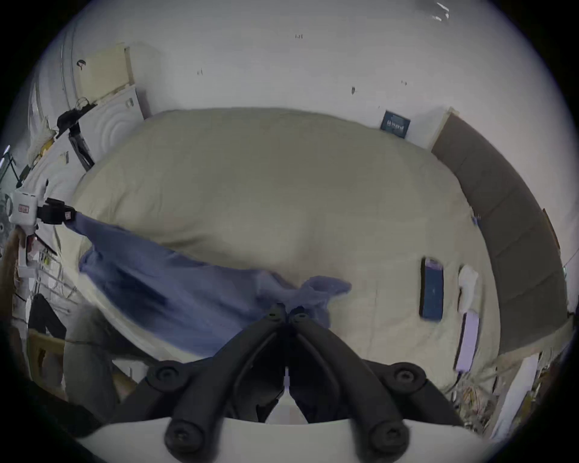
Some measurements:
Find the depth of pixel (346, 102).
0.772 metres
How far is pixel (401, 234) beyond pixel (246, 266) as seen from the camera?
0.061 metres
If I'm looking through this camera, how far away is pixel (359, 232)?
0.362 metres
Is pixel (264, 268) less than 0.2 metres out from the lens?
No
